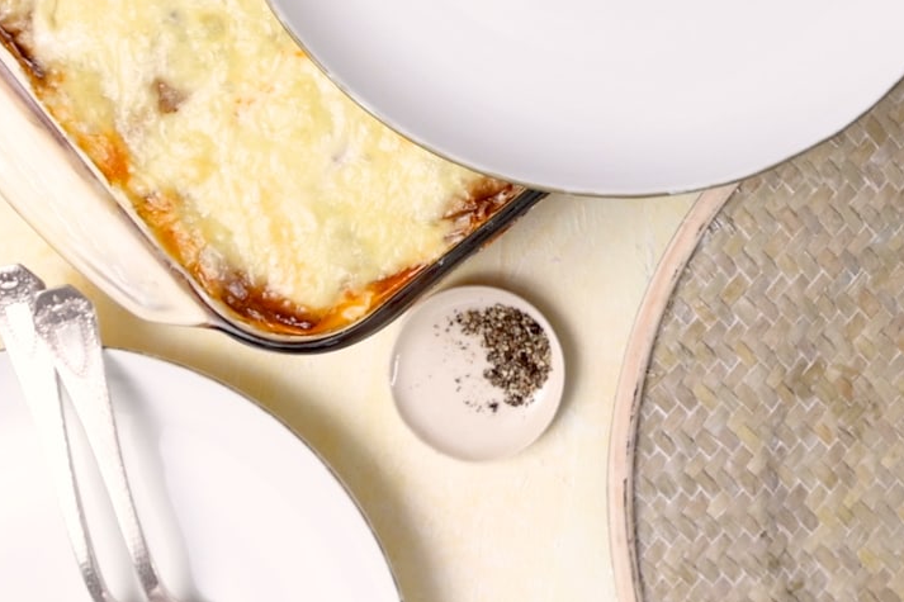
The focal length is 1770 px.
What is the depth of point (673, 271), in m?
0.599
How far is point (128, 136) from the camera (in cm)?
55.6
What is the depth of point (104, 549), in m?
0.595
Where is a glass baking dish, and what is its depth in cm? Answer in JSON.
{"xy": [4, 85], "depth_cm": 56.1}
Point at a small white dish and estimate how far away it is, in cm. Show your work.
Pixel: (462, 380)
Endpoints: (412, 307), (523, 449)
Size in pixels = √((523 − 412)² + (449 − 307)²) = 180 px
True size ≈ 6.1 cm
Depth = focal length × true size ÷ size in pixels = 1770 × 6.1 ÷ 180 = 60.0 cm
